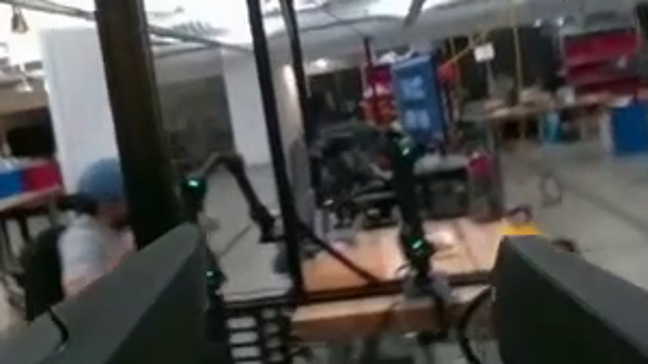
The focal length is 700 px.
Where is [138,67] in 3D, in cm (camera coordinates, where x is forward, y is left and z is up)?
(58.4, 15.8, 9.7)

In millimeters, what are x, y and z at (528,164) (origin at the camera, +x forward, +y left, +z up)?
(7272, -2081, 189)

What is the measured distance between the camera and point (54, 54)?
5.170m

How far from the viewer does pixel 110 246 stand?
85.97 inches

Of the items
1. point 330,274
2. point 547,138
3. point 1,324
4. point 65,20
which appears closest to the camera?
point 330,274

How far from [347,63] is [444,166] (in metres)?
3.174

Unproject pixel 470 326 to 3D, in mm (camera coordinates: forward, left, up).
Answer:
(1815, -367, -360)

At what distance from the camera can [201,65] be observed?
17.918 feet

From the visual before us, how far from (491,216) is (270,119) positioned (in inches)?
40.23

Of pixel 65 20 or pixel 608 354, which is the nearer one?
pixel 608 354

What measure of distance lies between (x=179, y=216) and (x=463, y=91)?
592.3cm

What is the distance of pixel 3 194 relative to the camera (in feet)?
16.206

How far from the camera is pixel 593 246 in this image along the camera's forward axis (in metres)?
4.947

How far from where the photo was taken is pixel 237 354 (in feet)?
6.625

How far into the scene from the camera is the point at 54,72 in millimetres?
5189

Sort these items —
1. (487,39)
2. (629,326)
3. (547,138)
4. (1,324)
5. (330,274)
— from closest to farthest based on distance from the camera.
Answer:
(629,326), (330,274), (1,324), (487,39), (547,138)

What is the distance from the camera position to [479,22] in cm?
600.2

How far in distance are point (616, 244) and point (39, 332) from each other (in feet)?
17.045

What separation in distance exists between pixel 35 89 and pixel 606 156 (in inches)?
215.65

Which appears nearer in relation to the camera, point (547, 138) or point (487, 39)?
point (487, 39)

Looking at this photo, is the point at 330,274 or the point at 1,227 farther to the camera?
the point at 1,227

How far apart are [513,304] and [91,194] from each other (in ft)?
6.898

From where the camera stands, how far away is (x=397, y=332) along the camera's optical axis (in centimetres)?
184.8
